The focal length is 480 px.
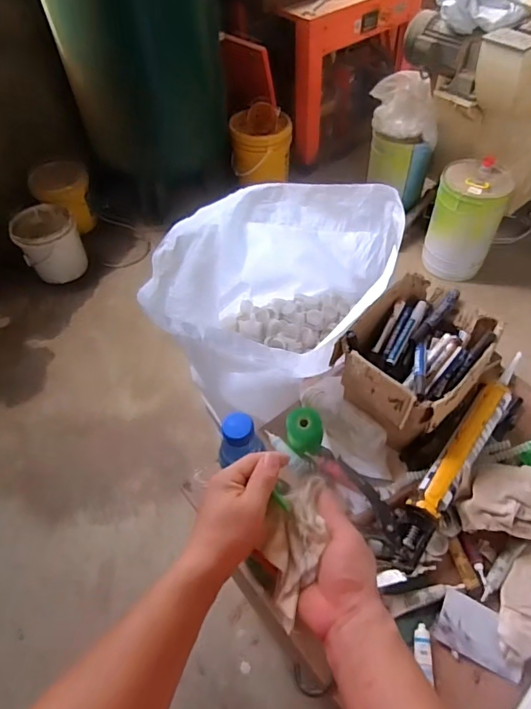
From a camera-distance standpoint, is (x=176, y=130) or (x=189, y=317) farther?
(x=176, y=130)

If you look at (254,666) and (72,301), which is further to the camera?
(72,301)

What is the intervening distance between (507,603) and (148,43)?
2.37 meters

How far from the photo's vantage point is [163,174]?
8.200 ft

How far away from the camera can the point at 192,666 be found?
1.37 metres

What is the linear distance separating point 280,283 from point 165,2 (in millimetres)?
1605

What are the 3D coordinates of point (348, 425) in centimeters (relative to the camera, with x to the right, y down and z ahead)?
(13.7, 11.7, 77.4)

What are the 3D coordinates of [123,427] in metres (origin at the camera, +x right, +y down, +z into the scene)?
(-0.540, 0.277, 1.852)

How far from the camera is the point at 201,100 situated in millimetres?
2387

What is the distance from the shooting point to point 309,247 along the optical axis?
1.03m

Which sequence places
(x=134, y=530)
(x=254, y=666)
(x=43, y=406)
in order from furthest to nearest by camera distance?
(x=43, y=406) > (x=134, y=530) > (x=254, y=666)

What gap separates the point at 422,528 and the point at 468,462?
0.12m

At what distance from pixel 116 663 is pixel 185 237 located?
0.72 metres

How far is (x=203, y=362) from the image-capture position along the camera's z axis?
82.8 cm

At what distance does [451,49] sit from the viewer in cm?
186.5

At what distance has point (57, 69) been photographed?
7.790ft

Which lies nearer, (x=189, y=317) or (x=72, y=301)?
(x=189, y=317)

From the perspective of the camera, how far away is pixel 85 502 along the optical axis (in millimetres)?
1670

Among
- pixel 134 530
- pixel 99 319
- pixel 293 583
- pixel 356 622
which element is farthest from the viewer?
pixel 99 319

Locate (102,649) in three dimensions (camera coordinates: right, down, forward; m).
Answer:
(-0.127, 0.231, 0.380)

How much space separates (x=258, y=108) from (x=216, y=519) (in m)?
2.50

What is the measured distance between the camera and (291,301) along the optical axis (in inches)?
45.50

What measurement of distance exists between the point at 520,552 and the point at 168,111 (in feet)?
7.72
